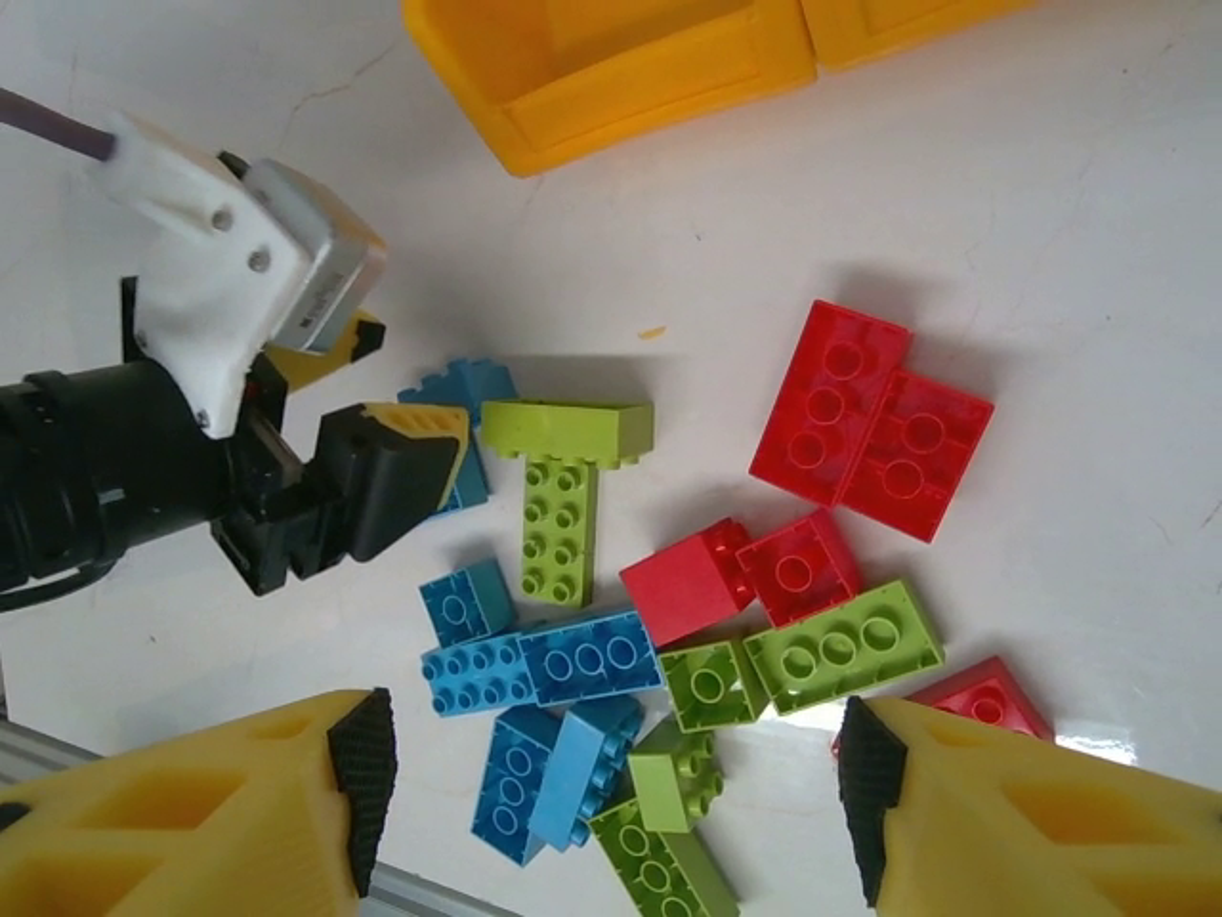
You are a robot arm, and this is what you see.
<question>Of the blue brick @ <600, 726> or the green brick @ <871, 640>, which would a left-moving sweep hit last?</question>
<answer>the blue brick</answer>
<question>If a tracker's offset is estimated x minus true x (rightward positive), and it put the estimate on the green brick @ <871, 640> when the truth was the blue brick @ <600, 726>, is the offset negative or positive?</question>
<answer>positive</answer>
